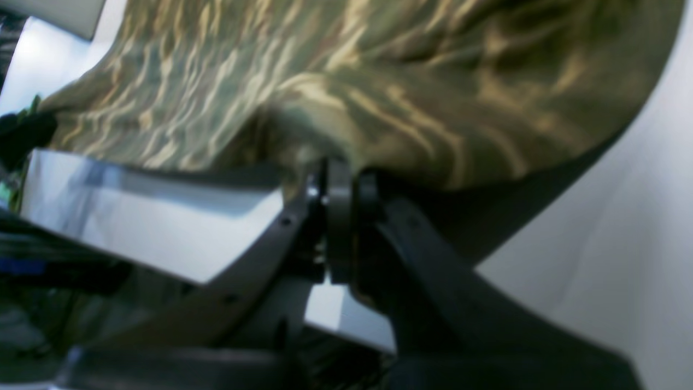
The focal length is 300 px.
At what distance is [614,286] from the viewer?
0.468 feet

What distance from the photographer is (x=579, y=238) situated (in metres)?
0.152

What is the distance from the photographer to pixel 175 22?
0.393m

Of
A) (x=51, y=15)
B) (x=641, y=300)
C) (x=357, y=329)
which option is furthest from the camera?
(x=51, y=15)

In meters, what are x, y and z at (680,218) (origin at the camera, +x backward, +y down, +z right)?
(-0.135, 0.011, 0.154)

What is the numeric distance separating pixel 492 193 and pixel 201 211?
0.266m

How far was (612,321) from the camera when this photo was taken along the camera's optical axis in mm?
141

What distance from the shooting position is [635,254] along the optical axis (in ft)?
0.461

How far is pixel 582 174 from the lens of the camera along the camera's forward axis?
14.8 cm

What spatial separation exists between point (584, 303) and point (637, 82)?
4.30 inches

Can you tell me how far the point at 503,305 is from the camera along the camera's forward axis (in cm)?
5.6

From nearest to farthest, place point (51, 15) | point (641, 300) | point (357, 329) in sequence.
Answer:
1. point (641, 300)
2. point (357, 329)
3. point (51, 15)

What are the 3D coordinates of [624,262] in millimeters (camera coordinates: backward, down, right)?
(-142, 32, 135)

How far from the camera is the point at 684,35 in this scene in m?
0.142

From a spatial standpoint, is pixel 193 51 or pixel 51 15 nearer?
pixel 193 51

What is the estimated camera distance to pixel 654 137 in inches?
5.62

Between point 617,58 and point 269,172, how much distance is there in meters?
0.239

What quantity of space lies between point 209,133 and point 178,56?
15.3cm

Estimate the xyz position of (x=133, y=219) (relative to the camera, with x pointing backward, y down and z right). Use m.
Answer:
(-0.367, 0.030, -0.261)

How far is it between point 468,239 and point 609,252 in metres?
0.066

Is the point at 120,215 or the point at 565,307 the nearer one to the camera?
the point at 565,307

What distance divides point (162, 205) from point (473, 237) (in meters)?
0.329

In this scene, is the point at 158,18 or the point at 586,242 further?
the point at 158,18
